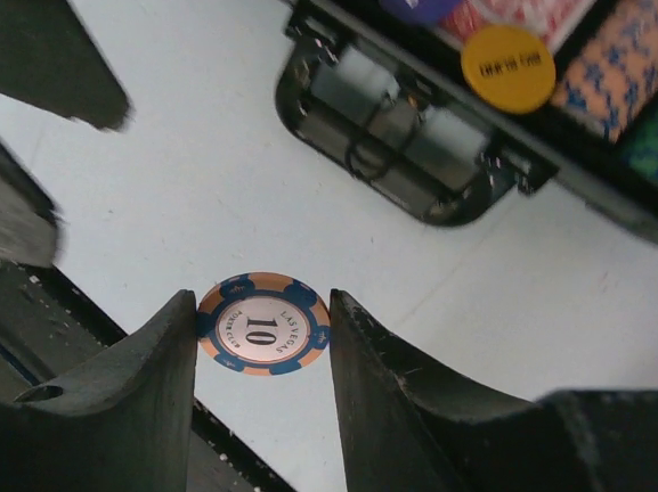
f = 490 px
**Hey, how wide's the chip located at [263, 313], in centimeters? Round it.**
Roughly 3 centimeters.

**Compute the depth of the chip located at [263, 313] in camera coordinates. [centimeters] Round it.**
Close to 14 centimeters.

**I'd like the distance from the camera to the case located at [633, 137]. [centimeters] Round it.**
Roughly 24 centimeters from the viewpoint.

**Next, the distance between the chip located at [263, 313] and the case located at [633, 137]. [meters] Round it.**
Just about 0.22 meters.

